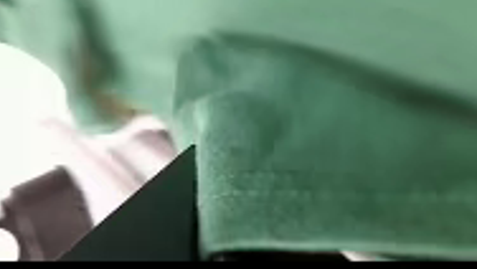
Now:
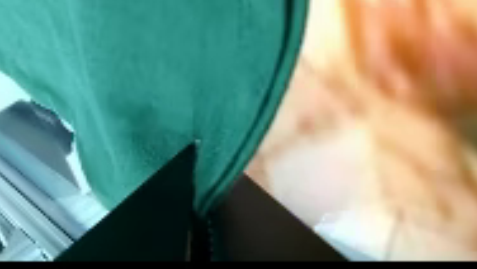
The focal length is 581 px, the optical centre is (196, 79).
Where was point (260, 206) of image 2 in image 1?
on the gripper
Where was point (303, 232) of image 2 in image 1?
on the gripper
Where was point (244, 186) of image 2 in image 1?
on the gripper
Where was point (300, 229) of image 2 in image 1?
on the gripper
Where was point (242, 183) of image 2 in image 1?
on the gripper
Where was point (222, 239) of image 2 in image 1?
on the gripper
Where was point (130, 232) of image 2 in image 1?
on the gripper
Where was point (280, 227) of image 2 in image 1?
on the gripper
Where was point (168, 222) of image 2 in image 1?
on the gripper
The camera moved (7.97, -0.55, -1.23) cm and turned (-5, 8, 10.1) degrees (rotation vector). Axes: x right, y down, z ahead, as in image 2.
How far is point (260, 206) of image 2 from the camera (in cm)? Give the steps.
Same point in image 1: it moves with the camera, so can't triangulate
Estimated depth: about 12.1 cm
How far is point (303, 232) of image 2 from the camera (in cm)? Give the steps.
Same point in image 1: it moves with the camera, so can't triangulate
Estimated depth: about 11.1 cm
